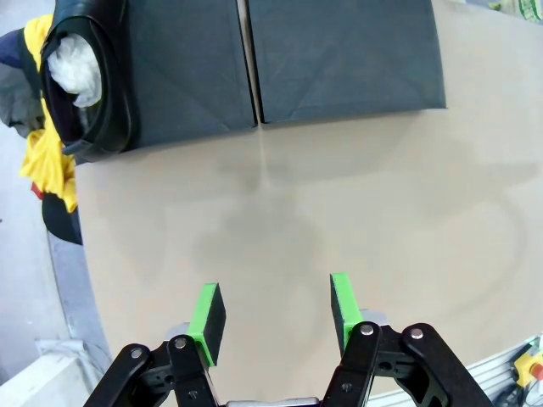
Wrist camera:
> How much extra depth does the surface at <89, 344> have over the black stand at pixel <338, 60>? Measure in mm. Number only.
987
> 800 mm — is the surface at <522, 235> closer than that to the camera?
Yes
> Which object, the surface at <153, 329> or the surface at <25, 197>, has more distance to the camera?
surface at <25, 197>
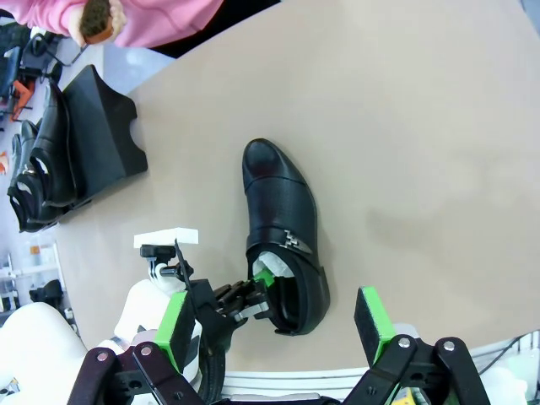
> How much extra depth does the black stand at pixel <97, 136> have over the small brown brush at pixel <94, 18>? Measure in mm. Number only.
126
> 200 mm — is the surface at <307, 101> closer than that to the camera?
No
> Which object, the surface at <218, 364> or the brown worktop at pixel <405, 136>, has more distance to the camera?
brown worktop at pixel <405, 136>
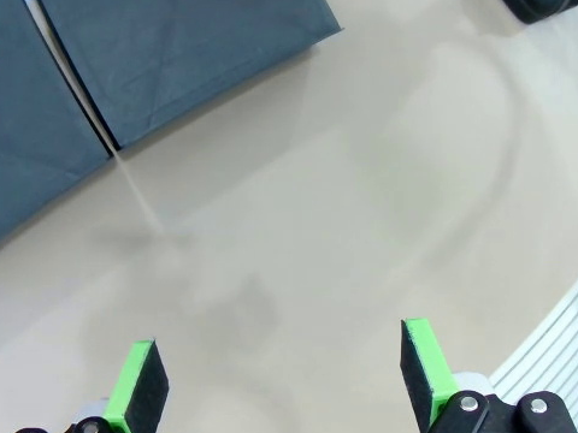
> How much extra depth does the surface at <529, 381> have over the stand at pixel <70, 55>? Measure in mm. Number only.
324
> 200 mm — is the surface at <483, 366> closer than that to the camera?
No
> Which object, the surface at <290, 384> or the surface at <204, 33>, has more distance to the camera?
surface at <290, 384>
